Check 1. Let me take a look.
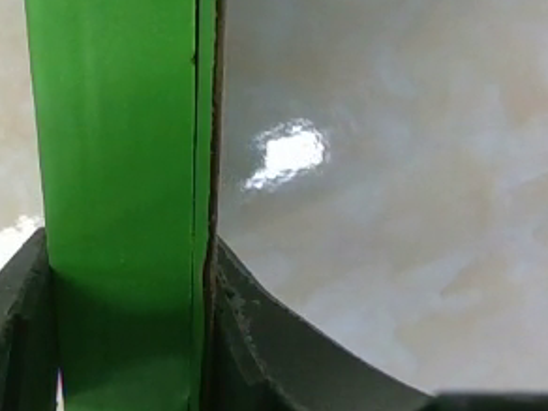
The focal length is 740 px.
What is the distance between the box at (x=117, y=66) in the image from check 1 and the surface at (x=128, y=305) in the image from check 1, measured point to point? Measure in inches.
About 1.6 inches apart.

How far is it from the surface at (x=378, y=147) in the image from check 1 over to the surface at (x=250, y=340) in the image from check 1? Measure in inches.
Estimated: 5.0 inches.

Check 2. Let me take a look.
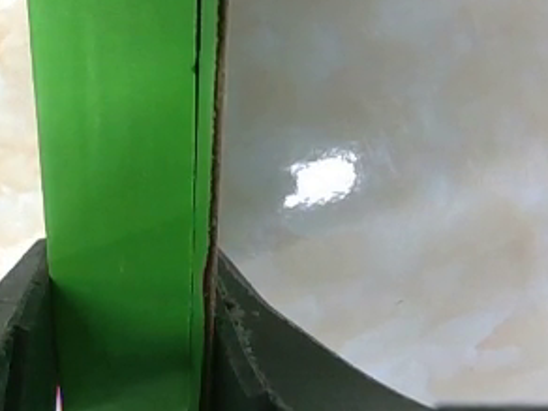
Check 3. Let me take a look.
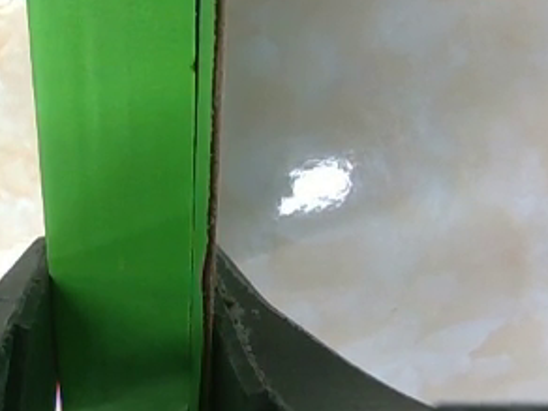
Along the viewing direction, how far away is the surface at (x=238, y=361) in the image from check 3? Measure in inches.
3.4 inches, roughly.

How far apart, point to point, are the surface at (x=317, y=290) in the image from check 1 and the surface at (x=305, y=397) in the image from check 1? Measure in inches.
6.0 inches

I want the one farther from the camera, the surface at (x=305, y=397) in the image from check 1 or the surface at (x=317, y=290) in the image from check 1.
The surface at (x=317, y=290) in the image from check 1 sits farther back.

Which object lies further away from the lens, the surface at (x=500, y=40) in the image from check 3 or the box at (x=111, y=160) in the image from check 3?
Farther: the surface at (x=500, y=40) in the image from check 3

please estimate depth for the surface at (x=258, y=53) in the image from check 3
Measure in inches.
It's roughly 7.7 inches from the lens.

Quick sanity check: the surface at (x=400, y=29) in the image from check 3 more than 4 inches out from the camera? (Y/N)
Y

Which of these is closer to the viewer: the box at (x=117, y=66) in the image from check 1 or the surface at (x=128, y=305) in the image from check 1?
It looks like the box at (x=117, y=66) in the image from check 1 is nearer.

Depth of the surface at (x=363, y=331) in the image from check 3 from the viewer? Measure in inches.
8.9 inches.

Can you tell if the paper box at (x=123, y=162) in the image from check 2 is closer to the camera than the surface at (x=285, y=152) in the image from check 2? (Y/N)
Y

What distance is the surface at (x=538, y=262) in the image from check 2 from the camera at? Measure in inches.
8.6 inches.

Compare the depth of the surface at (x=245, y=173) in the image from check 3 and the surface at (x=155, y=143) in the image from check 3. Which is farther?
The surface at (x=245, y=173) in the image from check 3 is farther.

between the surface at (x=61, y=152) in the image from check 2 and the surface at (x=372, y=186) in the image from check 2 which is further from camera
The surface at (x=372, y=186) in the image from check 2, by depth.

